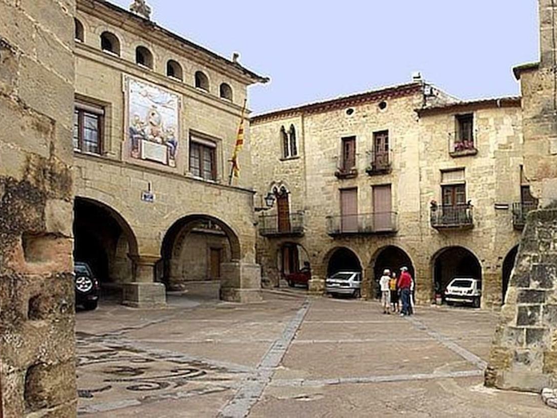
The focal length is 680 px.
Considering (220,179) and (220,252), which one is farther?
(220,252)

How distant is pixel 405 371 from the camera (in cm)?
940

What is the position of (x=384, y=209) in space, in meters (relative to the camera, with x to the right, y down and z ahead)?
(4.80, 0.00, 30.46)

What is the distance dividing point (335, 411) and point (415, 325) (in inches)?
415

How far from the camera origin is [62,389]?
3418mm

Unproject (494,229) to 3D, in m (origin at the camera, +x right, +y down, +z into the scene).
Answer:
(8.76, 0.82, 27.30)

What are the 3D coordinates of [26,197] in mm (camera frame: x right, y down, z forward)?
(-1138, -52, 3099)

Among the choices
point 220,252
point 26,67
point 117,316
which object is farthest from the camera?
point 220,252

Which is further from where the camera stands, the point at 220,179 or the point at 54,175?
the point at 220,179

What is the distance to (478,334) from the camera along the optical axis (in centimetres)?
1479

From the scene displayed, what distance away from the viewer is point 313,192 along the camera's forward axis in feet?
108

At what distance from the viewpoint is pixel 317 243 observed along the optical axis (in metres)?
32.6

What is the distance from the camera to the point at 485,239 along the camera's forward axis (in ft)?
90.3

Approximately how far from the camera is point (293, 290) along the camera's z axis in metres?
33.5

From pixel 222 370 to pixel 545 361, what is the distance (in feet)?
14.3

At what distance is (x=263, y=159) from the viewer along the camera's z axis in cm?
3516

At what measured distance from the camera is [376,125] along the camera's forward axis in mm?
30941

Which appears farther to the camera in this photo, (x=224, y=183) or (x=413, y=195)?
(x=413, y=195)

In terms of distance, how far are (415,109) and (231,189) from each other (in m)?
10.6

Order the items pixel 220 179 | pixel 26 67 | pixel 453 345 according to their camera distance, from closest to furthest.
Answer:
pixel 26 67
pixel 453 345
pixel 220 179

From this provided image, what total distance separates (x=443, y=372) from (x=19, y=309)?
23.9 feet

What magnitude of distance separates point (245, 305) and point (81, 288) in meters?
6.12

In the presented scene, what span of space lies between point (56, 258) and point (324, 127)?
2975 centimetres
